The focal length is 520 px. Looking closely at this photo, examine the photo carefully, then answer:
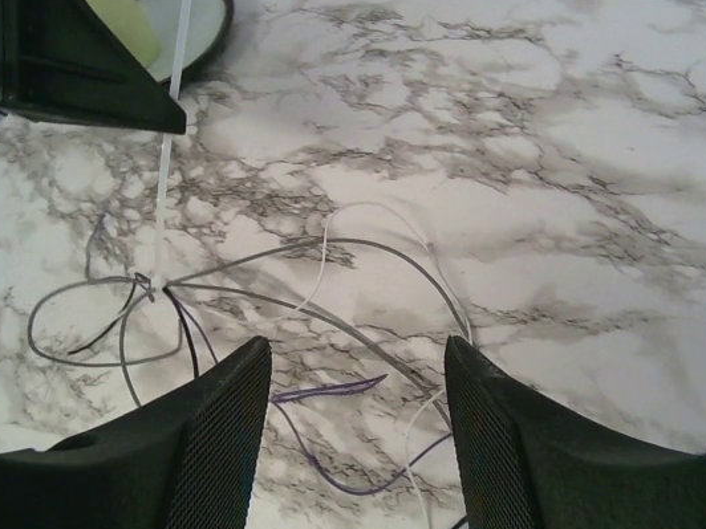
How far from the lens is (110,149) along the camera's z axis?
55.0 cm

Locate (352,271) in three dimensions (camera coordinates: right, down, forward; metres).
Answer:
(0.000, 0.005, 0.378)

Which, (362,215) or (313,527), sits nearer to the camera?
(313,527)

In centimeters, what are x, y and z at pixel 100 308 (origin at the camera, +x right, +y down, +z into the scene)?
(-21.2, 3.7, 43.9)

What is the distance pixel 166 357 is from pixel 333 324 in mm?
133

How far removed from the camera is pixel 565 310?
31.5 cm

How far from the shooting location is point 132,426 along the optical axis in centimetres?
8.3

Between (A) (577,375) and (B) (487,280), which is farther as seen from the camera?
(B) (487,280)

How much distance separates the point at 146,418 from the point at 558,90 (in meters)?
0.405

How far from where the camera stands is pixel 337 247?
15.52 inches

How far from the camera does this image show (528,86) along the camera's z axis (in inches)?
16.36

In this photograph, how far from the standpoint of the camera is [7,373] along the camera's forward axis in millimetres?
435

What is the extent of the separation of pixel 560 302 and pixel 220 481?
26.9 cm

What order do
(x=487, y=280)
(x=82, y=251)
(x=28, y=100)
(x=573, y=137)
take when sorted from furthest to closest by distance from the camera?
(x=82, y=251) → (x=573, y=137) → (x=487, y=280) → (x=28, y=100)

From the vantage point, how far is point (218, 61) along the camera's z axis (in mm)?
570

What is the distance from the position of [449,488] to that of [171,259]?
0.950 ft

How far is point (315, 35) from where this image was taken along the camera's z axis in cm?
53.9
